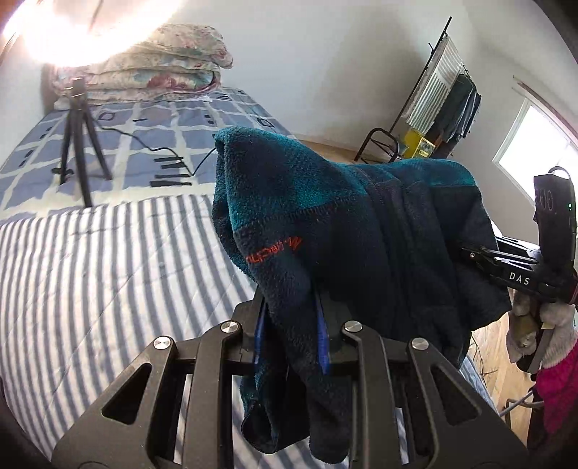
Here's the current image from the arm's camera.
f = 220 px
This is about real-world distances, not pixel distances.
distance pixel 392,128 to pixel 299,128 ... 3 ft
depth to pixel 319,117 ... 5 ft
range to pixel 392,128 ... 6 ft
pixel 464,144 ↔ pixel 133,308 distance ... 11 ft
